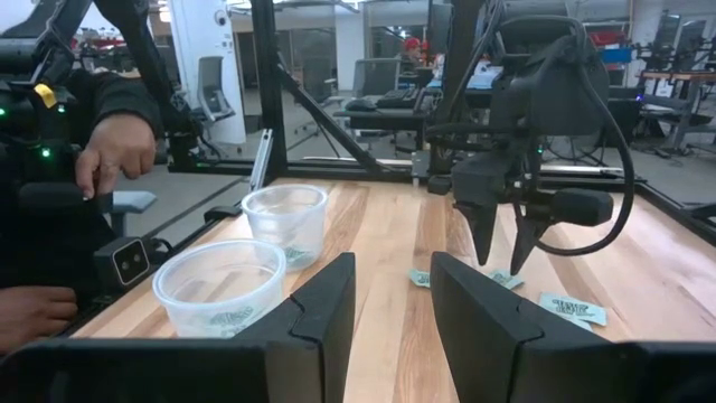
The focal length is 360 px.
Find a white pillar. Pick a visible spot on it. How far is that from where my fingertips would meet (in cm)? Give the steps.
Where the fingertips would meet: pixel (393, 265), depth ≈ 10.9 cm
White pillar: pixel (351, 24), depth ≈ 390.2 cm
Forward = object depth - fingertip depth = 390.2 - 10.9 = 379.3 cm
Right of the fingertips ≈ -8.3 cm
Down from the fingertips ≈ -194.9 cm
Total distance = √(forward² + right² + down²) = √(379.3² + (-8.3)² + (-194.9)²) = 426.5 cm
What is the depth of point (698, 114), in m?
3.59
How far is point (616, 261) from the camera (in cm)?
46.1
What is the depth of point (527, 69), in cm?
32.2
